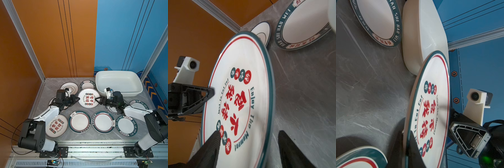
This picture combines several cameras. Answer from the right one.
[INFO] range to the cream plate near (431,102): 7in
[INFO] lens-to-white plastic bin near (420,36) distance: 11in
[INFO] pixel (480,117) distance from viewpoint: 10in
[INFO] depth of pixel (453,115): 12in
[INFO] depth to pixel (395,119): 11in
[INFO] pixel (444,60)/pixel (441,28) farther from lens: pixel (441,28)
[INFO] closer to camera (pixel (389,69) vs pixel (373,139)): pixel (373,139)
